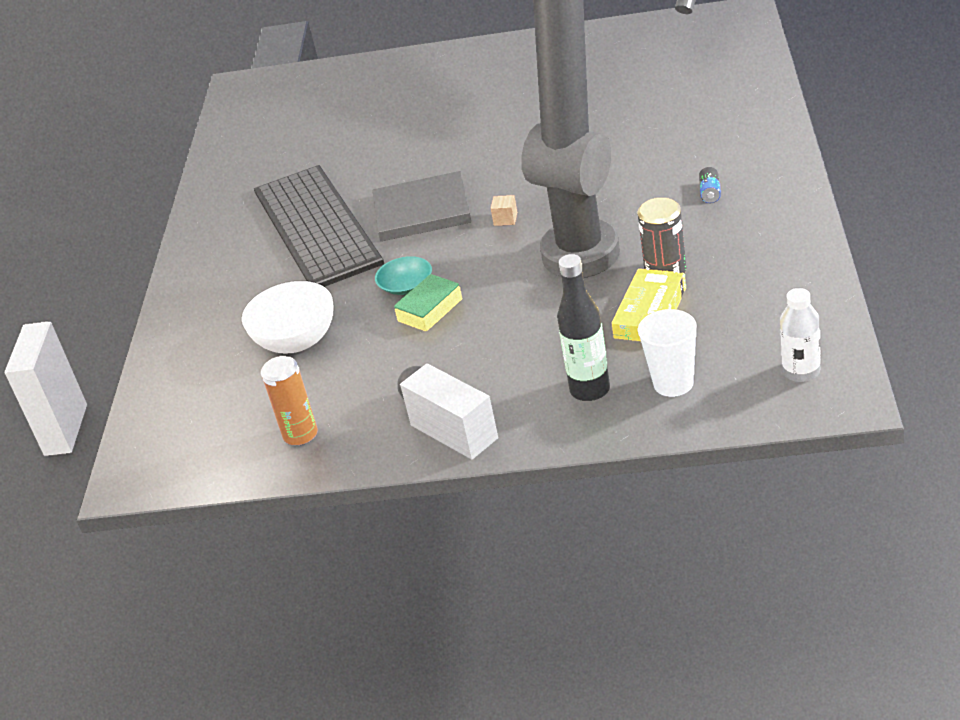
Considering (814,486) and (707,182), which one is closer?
(707,182)

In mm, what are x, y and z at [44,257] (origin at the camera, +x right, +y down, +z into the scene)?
(-1259, -296, 4377)

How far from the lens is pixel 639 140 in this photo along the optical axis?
2.713m

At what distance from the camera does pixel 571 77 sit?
2.247m

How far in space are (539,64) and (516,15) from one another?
2887 mm

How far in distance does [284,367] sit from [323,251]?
1.524ft

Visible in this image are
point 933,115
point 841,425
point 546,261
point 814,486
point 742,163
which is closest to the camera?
point 841,425

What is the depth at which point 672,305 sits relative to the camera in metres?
2.302

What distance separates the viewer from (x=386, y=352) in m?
2.362

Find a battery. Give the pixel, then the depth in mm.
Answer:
(709, 185), 2510 mm

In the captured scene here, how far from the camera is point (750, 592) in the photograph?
2.991 metres

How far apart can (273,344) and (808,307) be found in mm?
816

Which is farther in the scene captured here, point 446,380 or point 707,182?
point 707,182

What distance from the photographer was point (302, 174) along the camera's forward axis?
2.782 m

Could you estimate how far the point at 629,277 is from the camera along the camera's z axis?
240.7 centimetres

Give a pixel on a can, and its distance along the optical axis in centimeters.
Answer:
(289, 400), 216.6 centimeters

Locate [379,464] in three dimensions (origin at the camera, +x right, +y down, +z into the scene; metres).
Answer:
(-0.144, 0.149, 2.165)

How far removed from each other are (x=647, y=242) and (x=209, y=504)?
0.773 metres

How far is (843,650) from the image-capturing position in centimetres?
284.6
